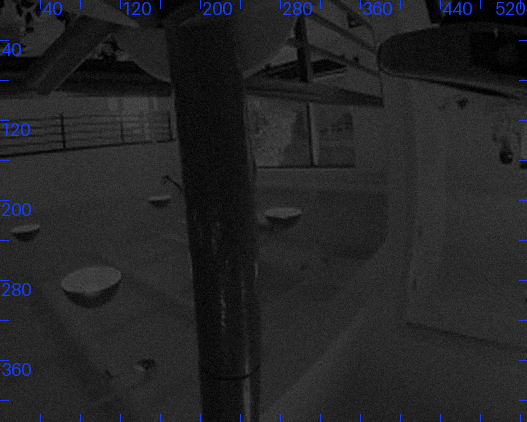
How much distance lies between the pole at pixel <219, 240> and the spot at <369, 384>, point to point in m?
2.49 m
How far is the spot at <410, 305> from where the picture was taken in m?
1.97 m
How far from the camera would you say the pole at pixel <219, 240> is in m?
0.12 m
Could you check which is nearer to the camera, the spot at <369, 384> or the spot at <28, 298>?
The spot at <369, 384>
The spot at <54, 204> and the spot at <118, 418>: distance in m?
4.30 m
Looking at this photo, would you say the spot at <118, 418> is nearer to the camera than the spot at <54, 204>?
Yes
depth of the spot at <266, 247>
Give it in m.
5.85 m
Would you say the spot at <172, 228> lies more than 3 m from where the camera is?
Yes
